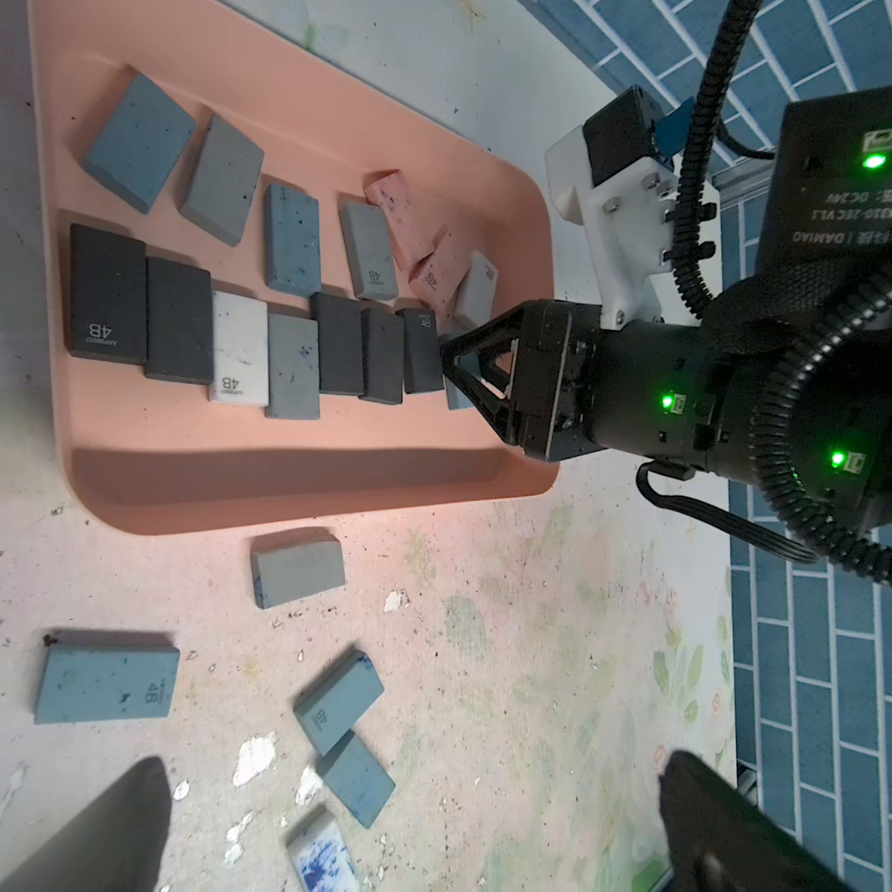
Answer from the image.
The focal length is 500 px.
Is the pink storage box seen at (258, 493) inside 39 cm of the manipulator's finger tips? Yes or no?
yes
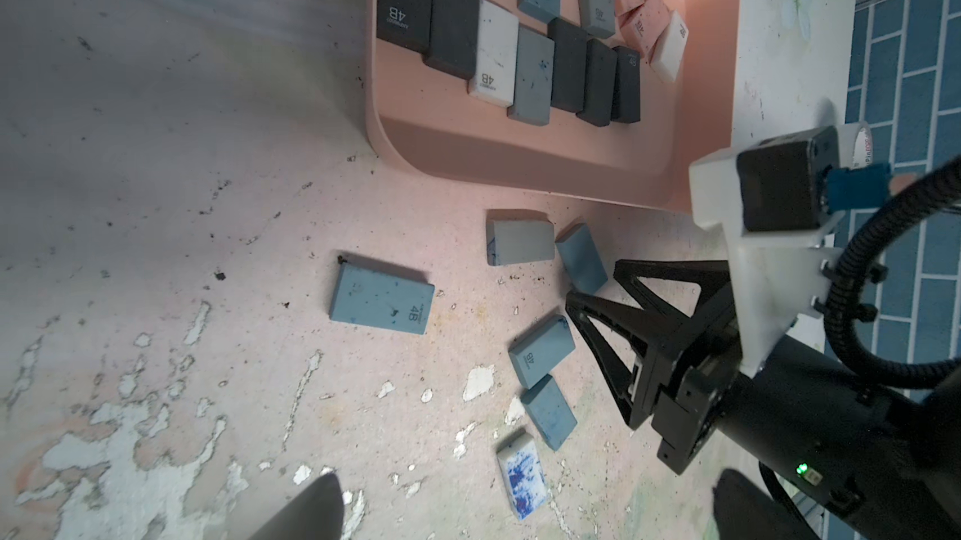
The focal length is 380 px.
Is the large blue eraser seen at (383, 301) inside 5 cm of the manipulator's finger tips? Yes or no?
no
